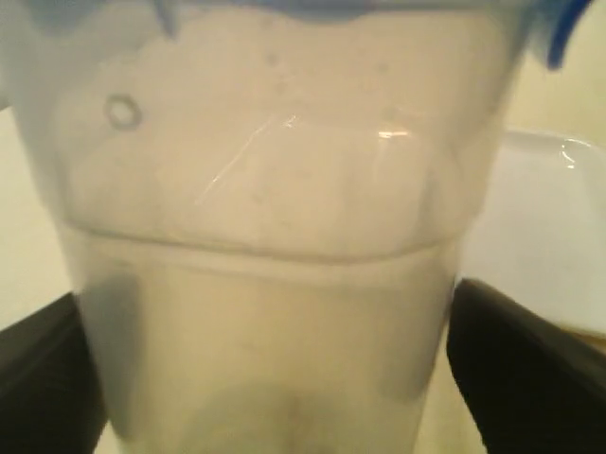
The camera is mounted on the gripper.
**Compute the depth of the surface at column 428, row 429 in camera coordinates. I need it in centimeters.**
The camera is separated from the surface at column 428, row 429 by 18.0 centimeters.

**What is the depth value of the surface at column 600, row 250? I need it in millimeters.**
The distance between the lens and the surface at column 600, row 250 is 261 millimeters.

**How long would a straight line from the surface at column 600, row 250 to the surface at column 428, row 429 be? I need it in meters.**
The vector from the surface at column 600, row 250 to the surface at column 428, row 429 has a length of 0.155 meters.

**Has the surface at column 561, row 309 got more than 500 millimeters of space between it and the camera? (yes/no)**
No.

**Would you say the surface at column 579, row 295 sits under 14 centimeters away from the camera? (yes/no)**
No.

